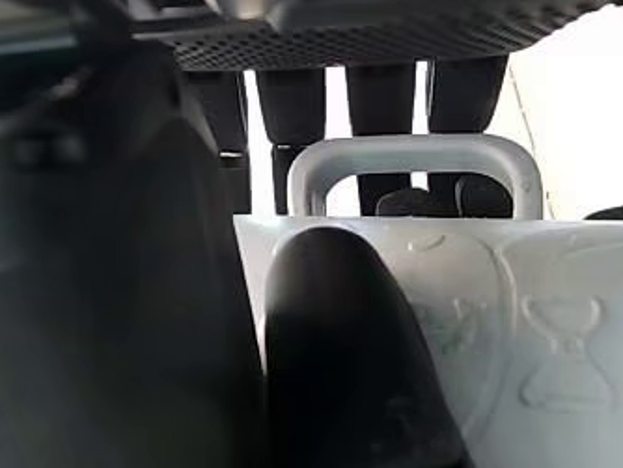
From this vantage point, how far off is the point at (485, 153)? In cm, please. Leave out the unit.
Answer:
13.1
What's the distance to the point at (415, 336) from the camera position? In cm, please. Leave out the unit.
Answer:
7.0
Please report the distance between the lens and the point at (312, 62). In cm, please. Leave out the unit.
Answer:
9.5
Taking depth into account, what's the distance between the point at (564, 230) and the point at (312, 62)? In cm, please. Leave out the unit.
Answer:
5.0
The point at (480, 36) and the point at (94, 377): which is further from the camera?
Answer:
point at (480, 36)
How much distance separates the camera from the point at (564, 230)? In cm, please. Leave out the unit.
Answer:
8.6
I want to know how far the point at (318, 178) is from the camera. In cm, please. Leave out the unit.
Answer:
14.0
